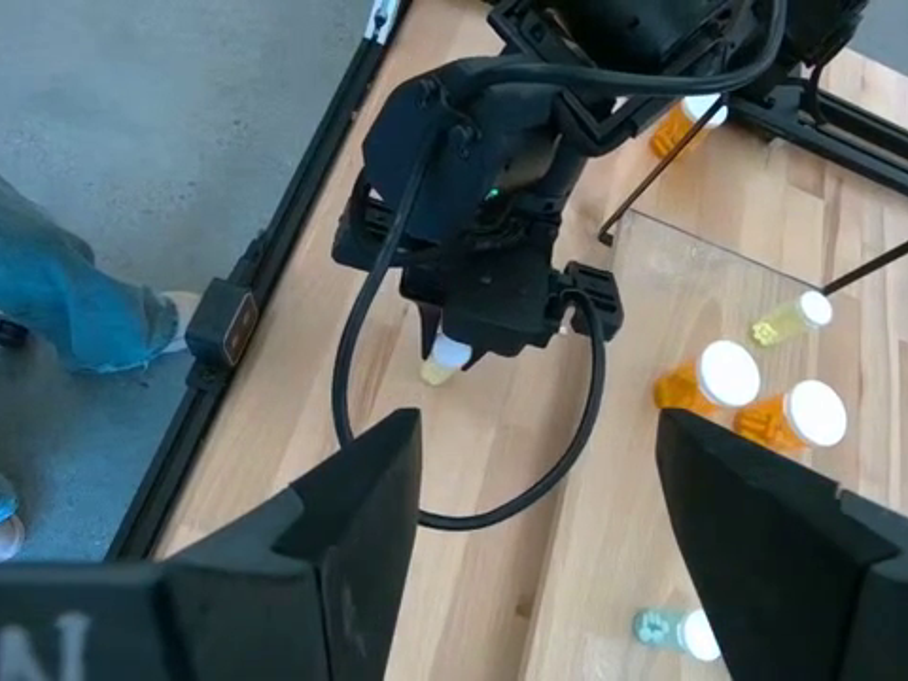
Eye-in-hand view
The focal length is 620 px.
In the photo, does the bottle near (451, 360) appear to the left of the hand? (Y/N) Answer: Y
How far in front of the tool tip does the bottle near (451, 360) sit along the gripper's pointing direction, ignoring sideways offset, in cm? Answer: About 28.4 centimeters
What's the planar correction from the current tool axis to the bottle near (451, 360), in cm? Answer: Left 2.4 centimeters and down 10.2 centimeters
